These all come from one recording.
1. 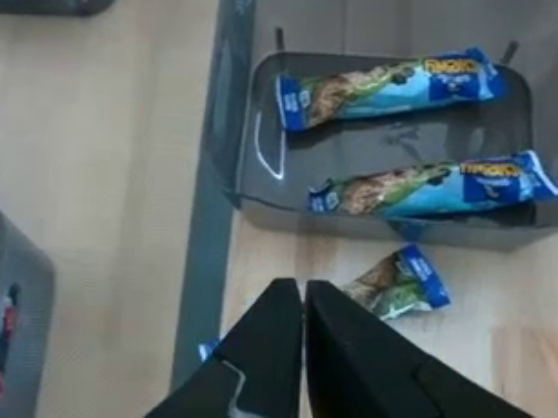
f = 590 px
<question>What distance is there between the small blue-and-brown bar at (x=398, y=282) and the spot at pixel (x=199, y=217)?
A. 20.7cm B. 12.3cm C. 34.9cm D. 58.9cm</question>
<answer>B.</answer>
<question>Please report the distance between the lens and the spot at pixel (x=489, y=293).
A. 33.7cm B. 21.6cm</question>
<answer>A.</answer>
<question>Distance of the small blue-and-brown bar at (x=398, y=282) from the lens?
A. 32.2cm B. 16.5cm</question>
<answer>A.</answer>
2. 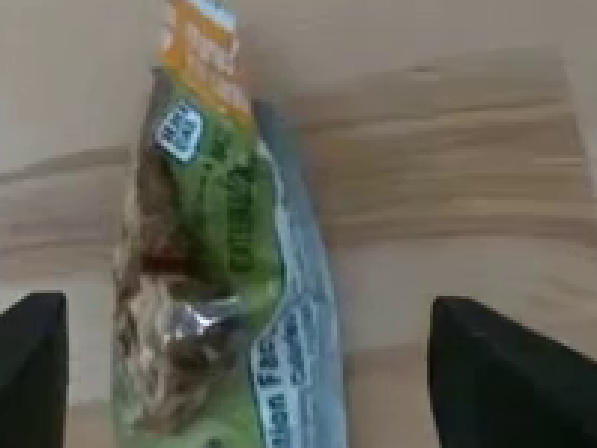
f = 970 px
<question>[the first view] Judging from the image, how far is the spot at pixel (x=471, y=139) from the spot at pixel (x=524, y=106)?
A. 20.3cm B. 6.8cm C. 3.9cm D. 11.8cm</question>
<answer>C.</answer>
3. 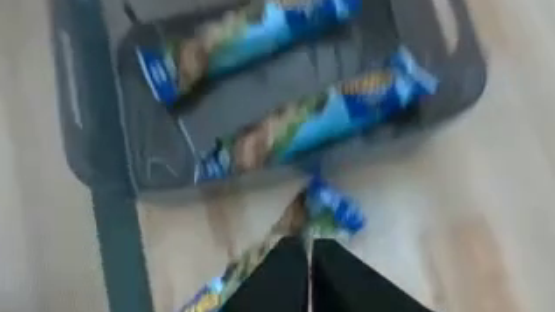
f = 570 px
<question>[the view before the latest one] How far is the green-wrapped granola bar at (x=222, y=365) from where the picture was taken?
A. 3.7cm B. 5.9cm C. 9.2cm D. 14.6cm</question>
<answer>D.</answer>
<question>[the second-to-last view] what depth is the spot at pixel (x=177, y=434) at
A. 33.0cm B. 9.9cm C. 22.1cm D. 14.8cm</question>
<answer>D.</answer>
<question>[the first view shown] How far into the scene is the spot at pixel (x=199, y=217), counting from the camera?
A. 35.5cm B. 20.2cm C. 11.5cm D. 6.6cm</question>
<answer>A.</answer>
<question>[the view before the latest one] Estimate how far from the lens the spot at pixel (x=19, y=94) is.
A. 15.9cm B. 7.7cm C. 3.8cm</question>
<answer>A.</answer>
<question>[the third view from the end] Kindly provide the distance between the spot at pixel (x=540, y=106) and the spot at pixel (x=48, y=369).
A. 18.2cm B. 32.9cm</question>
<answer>B.</answer>
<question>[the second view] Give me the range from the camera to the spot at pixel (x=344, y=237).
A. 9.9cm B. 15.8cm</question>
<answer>B.</answer>
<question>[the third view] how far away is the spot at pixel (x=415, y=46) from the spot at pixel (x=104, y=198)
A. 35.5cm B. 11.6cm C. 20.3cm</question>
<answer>C.</answer>
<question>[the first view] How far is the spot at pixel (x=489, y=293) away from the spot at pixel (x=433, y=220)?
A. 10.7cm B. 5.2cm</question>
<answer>B.</answer>
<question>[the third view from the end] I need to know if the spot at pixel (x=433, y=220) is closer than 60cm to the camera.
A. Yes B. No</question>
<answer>A.</answer>
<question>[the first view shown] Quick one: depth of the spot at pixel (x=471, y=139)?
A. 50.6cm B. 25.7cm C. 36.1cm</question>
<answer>C.</answer>
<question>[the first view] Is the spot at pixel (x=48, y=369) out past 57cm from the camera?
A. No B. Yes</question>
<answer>A.</answer>
